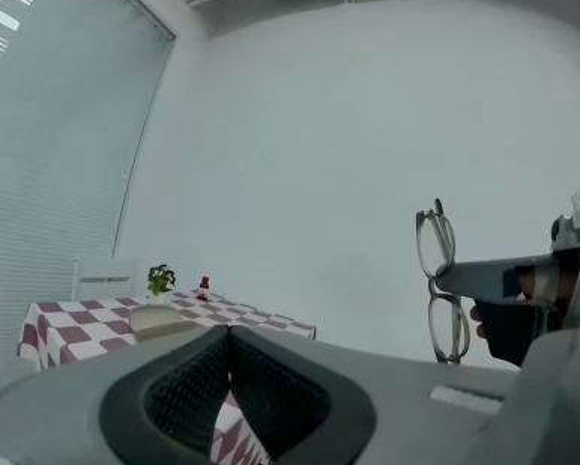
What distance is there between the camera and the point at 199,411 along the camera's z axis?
0.077 meters

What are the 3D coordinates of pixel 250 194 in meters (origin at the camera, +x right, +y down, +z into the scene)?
(-0.194, -0.188, 1.104)

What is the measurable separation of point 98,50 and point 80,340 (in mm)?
1286

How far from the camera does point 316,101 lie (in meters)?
1.087

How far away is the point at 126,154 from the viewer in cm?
96.0

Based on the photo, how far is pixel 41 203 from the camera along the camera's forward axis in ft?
1.877

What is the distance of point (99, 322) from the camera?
441 mm

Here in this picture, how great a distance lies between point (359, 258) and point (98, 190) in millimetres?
1254

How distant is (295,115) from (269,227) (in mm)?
600

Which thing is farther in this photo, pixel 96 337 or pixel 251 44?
pixel 251 44

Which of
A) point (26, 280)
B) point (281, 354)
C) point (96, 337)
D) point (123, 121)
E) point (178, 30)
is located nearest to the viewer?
point (281, 354)

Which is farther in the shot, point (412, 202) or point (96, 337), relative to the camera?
point (412, 202)

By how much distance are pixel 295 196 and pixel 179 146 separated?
83.9cm

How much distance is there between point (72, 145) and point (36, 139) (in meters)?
0.170

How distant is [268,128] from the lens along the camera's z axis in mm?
1130

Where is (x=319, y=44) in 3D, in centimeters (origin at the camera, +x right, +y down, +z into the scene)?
(23.5, -109.4, 112.6)

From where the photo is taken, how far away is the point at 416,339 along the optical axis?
2.830 ft

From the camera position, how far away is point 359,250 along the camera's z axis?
0.962m

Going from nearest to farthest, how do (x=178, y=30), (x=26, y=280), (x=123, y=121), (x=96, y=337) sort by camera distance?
1. (x=96, y=337)
2. (x=26, y=280)
3. (x=123, y=121)
4. (x=178, y=30)

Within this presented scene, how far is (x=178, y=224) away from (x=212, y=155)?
45.3 centimetres

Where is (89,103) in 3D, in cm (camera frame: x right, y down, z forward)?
(-90.4, -61.8, 68.8)

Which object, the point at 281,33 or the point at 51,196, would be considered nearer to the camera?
the point at 51,196

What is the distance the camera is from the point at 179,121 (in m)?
1.270
